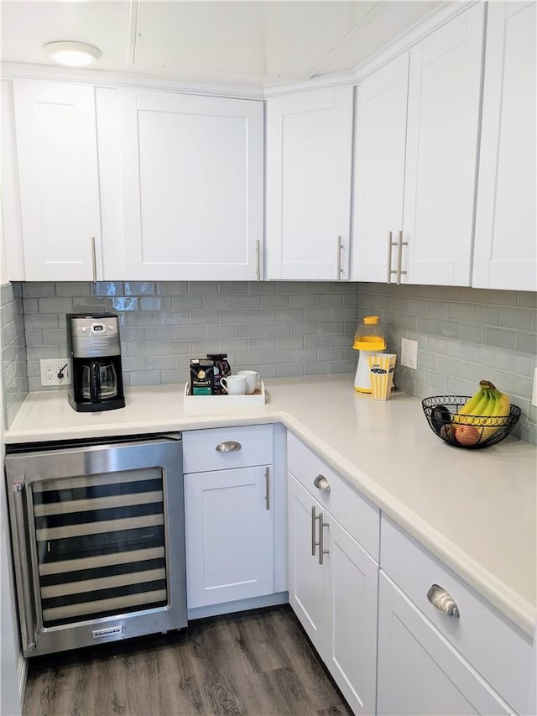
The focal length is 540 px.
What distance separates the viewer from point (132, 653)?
208cm

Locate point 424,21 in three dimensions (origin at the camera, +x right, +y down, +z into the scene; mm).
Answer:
(469, -1009, 1622)

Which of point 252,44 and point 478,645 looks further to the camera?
point 252,44

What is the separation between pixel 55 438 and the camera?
188 cm

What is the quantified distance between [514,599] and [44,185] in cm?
198

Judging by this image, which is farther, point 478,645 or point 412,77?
point 412,77

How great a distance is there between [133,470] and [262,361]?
0.92 meters

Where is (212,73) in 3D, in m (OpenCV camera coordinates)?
(-0.21, -1.08, 2.05)

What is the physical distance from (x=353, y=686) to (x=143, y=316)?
5.51ft

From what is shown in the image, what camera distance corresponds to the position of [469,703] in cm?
105

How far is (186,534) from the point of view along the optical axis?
2.09m

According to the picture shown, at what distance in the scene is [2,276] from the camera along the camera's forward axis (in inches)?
76.0

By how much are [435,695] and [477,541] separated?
366 mm

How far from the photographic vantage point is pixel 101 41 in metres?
1.76

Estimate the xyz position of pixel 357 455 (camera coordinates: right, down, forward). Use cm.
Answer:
(26, 29, 162)

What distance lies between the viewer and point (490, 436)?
5.29ft

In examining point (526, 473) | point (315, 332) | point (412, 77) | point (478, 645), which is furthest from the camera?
point (315, 332)

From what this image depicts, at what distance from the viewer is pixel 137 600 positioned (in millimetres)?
2068

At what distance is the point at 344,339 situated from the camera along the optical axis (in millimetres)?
2777

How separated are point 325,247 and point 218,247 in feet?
1.45

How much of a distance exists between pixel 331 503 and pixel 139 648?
1050mm

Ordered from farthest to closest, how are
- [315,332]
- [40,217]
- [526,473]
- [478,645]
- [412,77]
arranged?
[315,332], [40,217], [412,77], [526,473], [478,645]

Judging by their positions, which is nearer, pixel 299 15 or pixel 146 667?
pixel 299 15
